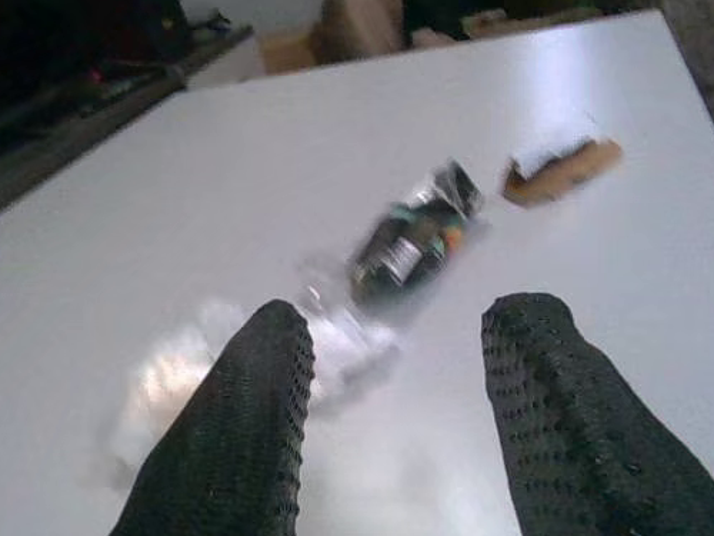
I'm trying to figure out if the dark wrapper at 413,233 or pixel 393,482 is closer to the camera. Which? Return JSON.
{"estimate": "pixel 393,482"}
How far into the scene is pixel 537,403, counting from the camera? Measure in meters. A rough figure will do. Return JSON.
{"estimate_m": 0.07}
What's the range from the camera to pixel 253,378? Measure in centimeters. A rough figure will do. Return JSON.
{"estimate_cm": 7}
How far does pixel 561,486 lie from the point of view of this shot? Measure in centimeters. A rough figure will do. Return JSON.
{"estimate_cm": 7}
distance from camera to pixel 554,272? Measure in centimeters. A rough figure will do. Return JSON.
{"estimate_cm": 32}
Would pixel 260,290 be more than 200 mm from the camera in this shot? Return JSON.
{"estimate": true}
